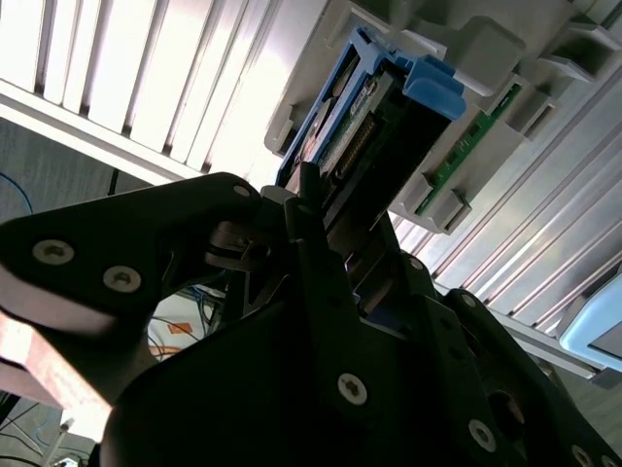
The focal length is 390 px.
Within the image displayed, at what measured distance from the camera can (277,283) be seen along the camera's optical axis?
10.1cm

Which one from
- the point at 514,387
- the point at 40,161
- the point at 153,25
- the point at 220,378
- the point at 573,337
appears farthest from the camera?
the point at 40,161

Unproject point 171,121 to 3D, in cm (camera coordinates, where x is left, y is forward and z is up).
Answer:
(12.8, 35.5, 10.2)

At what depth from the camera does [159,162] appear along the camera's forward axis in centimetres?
37.7

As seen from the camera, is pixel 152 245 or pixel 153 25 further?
pixel 153 25

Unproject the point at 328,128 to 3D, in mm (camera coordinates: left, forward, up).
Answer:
(-8, 174, 46)

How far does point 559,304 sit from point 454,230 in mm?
202

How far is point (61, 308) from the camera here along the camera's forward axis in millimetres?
64

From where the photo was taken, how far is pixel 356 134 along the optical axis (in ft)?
0.447

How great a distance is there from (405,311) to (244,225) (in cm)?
5.1

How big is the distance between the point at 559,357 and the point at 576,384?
5.827 feet

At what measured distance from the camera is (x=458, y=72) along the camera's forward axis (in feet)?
0.619

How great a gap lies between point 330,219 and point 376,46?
0.255 feet

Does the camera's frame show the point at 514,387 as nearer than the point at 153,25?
Yes

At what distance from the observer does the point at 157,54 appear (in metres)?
0.324

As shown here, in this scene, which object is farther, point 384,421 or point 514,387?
point 514,387

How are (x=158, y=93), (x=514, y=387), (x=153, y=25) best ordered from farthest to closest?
(x=158, y=93) → (x=153, y=25) → (x=514, y=387)

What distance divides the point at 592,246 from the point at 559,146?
13.4 cm

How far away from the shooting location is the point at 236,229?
0.107 m

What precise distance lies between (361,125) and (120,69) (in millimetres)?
288

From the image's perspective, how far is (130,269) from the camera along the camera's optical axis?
0.072m

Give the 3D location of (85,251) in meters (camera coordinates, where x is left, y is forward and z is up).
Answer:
(0.042, 0.072, -0.004)

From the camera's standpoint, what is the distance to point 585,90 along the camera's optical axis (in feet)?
1.079
